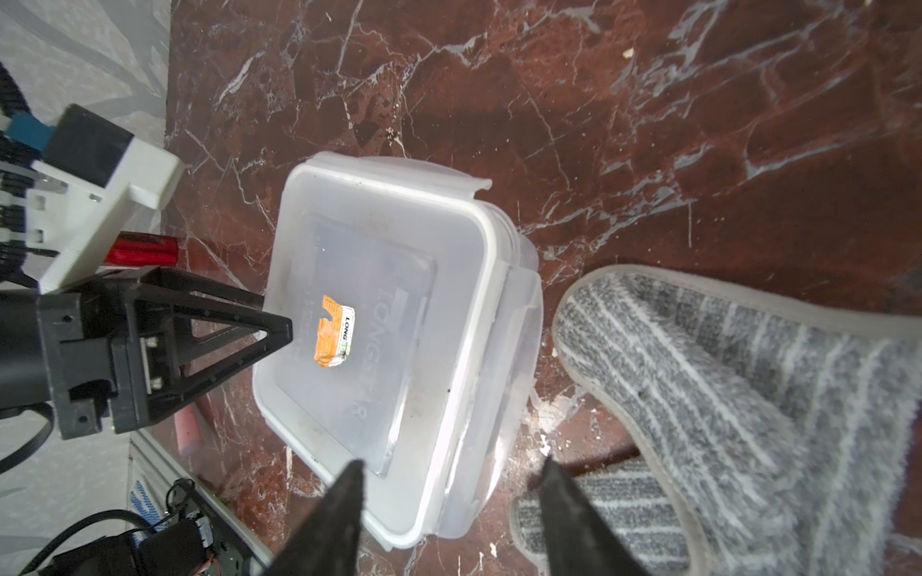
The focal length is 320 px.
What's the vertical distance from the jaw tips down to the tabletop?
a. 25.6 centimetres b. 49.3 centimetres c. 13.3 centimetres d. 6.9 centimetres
c
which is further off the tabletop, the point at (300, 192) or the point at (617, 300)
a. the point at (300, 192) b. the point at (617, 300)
a
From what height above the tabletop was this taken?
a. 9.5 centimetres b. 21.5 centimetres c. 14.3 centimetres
b
